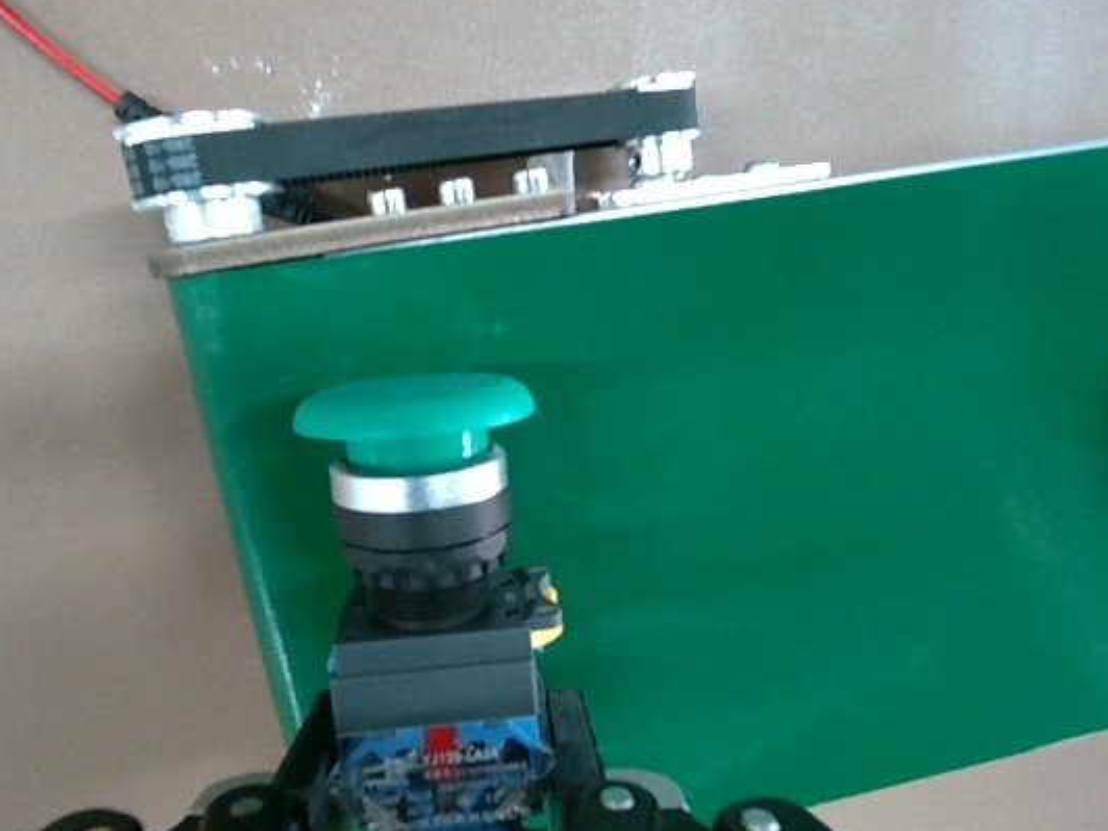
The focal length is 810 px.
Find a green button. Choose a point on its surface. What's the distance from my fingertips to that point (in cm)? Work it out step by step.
Where the fingertips would meet: pixel (451, 736), depth ≈ 16.4 cm
Green button: pixel (415, 423), depth ≈ 12.0 cm
Ahead = object depth - fingertip depth = 12.0 - 16.4 = -4.4 cm
Right of the fingertips ≈ -0.3 cm
Down from the fingertips ≈ -6.3 cm
Straight-line distance = sqrt(ahead^2 + right^2 + down^2) = sqrt((-4.4)^2 + (-0.3)^2 + (-6.3)^2) = 7.7 cm
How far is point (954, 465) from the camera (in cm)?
18.3
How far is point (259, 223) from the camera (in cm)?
15.3
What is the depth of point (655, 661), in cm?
18.3
